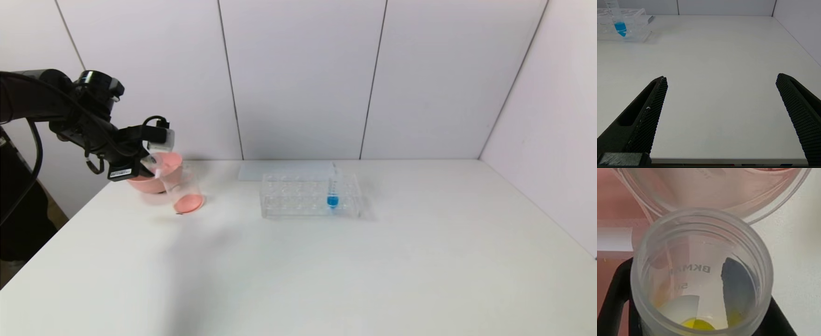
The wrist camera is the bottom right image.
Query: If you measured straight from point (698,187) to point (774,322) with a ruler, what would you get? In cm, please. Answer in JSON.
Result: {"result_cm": 10.2}
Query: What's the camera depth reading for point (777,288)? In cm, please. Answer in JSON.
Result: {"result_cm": 26.1}
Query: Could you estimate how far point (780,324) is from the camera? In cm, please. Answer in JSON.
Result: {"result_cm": 9.5}
